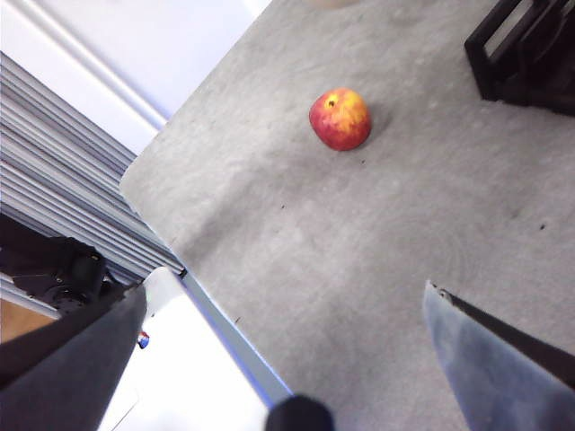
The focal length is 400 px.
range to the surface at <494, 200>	14.9 in
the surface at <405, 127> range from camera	19.4 in
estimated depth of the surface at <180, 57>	57.1 in
